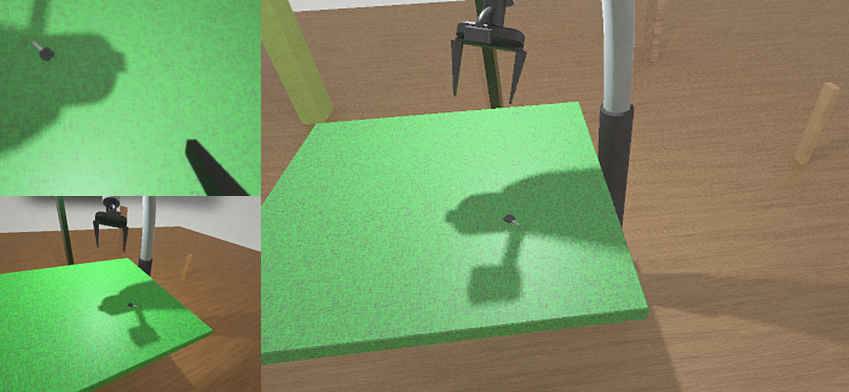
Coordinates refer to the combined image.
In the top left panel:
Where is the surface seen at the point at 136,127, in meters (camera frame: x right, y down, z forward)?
(0.008, 0.042, 0.303)

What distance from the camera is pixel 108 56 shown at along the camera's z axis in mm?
312

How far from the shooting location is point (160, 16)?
35.9cm

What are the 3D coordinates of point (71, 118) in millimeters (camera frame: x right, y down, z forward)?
(-84, 29, 277)

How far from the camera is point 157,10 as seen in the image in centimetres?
35.9

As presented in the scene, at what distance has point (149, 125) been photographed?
0.31 meters

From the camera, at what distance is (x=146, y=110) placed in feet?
1.02

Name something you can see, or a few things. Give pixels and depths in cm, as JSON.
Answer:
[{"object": "key", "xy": [44, 52], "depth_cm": 28.0}]

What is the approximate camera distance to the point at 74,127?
0.905 ft

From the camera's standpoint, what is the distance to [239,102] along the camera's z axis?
0.36 m

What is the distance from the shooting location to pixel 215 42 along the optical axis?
14.94 inches
